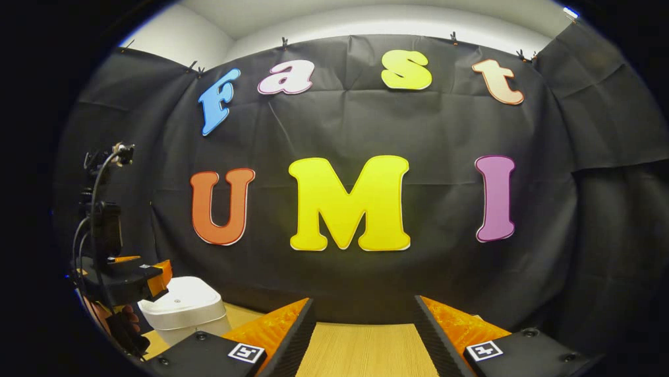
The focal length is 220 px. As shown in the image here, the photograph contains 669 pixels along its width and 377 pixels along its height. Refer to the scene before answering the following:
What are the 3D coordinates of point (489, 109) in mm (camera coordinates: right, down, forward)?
(542, -349, 564)

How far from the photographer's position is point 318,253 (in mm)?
602

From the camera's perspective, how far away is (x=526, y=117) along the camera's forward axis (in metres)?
0.516

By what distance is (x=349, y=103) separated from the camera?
65.6cm

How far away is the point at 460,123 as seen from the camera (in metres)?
0.576

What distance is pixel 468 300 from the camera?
0.516 meters

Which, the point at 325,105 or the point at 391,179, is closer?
the point at 391,179

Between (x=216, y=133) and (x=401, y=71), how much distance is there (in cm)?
75.1

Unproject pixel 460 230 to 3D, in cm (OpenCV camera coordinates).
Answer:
(36.3, 13.5, 52.1)

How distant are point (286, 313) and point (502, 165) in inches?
28.02

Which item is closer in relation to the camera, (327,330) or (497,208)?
(497,208)

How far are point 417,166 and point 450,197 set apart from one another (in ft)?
0.459

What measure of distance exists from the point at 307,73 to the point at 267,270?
0.815 metres

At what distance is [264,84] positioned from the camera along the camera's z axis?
0.716 meters

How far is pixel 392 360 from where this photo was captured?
0.384m

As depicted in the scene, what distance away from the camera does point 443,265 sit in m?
0.527

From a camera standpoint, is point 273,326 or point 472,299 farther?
point 472,299

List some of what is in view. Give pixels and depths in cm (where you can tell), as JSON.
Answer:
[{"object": "bin", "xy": [182, 302]}, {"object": "wooden table", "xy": [364, 359], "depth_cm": 40.1}]
